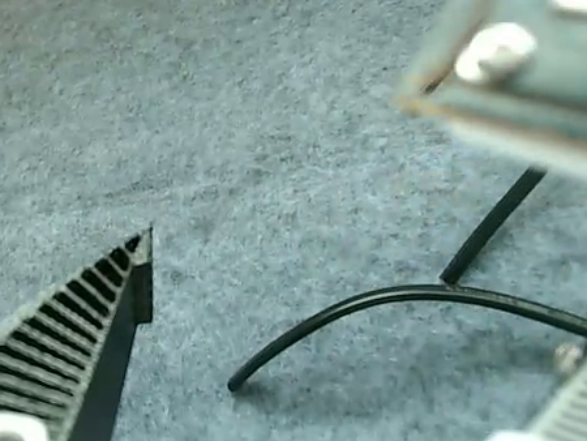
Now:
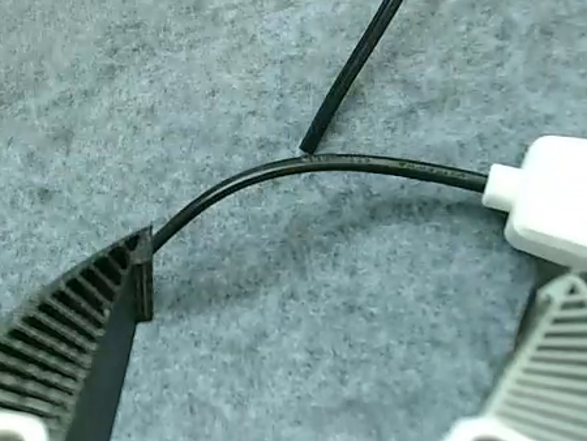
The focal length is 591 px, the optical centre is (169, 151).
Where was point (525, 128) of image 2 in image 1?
out of view
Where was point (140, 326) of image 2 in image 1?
[252, 426]
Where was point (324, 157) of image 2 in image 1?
[465, 289]
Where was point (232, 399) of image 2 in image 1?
out of view
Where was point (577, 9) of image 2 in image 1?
out of view
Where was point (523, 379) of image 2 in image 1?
on the gripper
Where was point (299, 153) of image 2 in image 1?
[439, 282]
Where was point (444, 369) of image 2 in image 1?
out of view
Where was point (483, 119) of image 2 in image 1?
out of view
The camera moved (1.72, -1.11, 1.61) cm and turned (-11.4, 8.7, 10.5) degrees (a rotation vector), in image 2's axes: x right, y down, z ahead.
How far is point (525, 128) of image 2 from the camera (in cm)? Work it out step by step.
Match in image 1: out of view, so can't triangulate
Depth by eye ~ 16.5 cm
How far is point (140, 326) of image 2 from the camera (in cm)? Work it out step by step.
Match in image 1: (252, 426)
Lens distortion: small
Without the rotation = (252, 426) rotated by (11.4, -8.7, -10.5) degrees = (194, 281)
Shift in x = 194 - 140 = 54 px
Pixels from centre = 194 - 169 = 25 px
Depth = (focal length * move right - pixels from centre * move ahead) / shift = (591 * 1.72 - 25 * 1.61) / 54 = (1016.52 - 40.25) / 54 = 976.27 / 54 = 18.1 cm
